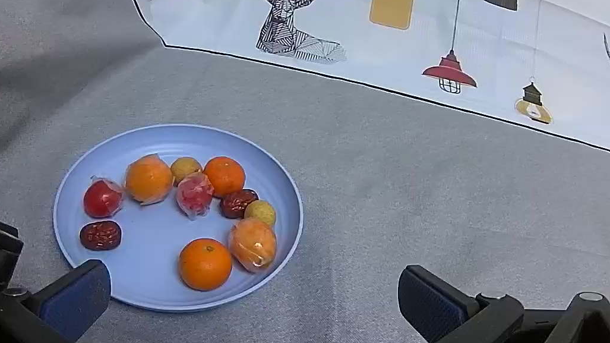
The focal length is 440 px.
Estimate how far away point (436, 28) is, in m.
0.586
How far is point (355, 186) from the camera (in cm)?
41.5
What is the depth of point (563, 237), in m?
0.374
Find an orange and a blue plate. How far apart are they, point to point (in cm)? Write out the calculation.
Orange: at (204, 258), depth ≈ 30.2 cm
Blue plate: at (145, 277), depth ≈ 31.1 cm
Gap across the image ≈ 4.9 cm
Depth gap = 31.1 − 30.2 = 0.9 cm
Distance = √(gap across the image² + depth gap²) = √(4.9² + 0.9²) = 5.0 cm
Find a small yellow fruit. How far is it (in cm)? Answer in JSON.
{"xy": [260, 210], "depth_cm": 34.7}
